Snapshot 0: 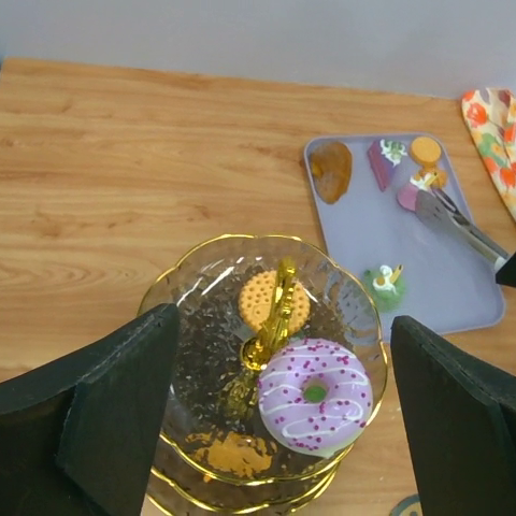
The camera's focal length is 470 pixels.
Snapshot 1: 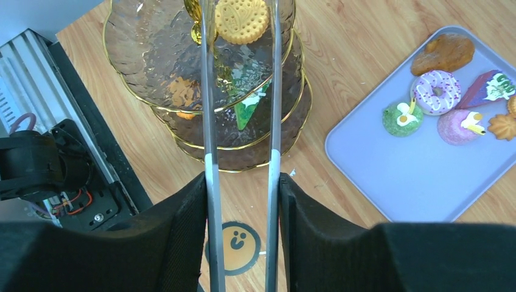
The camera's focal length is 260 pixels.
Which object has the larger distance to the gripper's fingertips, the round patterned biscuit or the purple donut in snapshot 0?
The round patterned biscuit

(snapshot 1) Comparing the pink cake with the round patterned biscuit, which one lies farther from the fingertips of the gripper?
The pink cake

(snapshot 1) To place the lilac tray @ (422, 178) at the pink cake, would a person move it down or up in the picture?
Up

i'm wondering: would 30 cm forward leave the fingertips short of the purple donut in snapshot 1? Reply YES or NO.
NO

